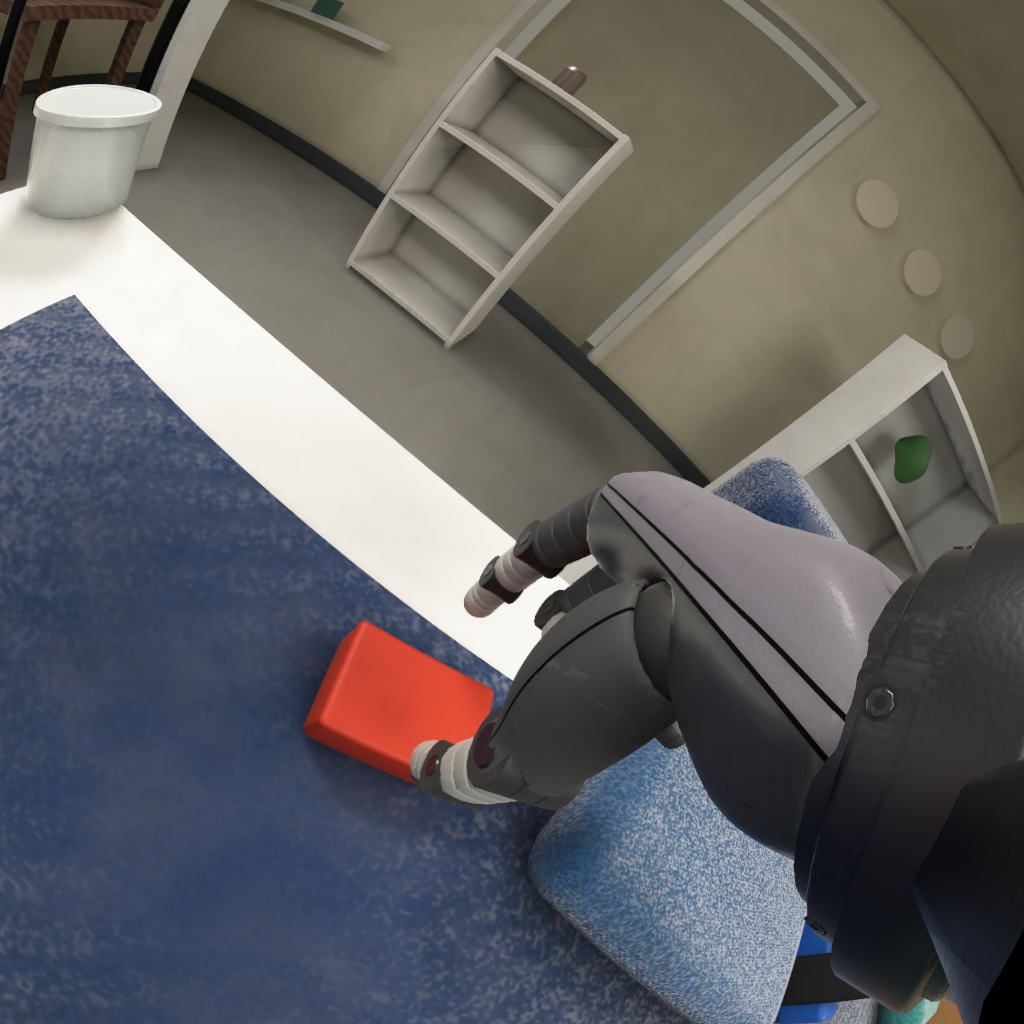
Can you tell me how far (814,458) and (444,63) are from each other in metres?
2.68

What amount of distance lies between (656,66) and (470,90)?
4.209 ft

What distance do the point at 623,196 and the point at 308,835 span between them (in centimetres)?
277.5

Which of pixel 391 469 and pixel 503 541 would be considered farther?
pixel 503 541

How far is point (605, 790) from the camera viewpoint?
0.642ft

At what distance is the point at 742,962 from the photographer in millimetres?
156

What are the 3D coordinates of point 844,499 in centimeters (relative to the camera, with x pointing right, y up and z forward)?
(155.0, 5.8, 179.8)

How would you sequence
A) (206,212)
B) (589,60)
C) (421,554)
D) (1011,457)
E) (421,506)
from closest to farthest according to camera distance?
1. (421,554)
2. (421,506)
3. (206,212)
4. (589,60)
5. (1011,457)

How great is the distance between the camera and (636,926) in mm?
150

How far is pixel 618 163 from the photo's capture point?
142.4 cm

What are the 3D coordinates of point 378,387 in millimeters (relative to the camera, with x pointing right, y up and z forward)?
(-435, 406, 1444)

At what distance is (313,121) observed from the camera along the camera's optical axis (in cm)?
199.9

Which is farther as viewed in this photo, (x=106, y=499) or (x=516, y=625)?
(x=516, y=625)

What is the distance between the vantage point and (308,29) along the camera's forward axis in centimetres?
157.8

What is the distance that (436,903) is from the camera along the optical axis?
151mm

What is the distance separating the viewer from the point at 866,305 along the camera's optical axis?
6.036ft

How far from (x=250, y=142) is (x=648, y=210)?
2413 millimetres

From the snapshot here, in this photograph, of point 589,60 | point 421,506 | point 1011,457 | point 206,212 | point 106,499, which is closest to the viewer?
point 106,499

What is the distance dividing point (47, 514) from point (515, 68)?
187.5 cm

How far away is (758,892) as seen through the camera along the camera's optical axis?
19.6 cm

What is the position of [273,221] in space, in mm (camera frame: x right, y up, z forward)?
(-1046, 1274, 1588)

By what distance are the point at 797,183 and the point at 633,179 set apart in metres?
0.88
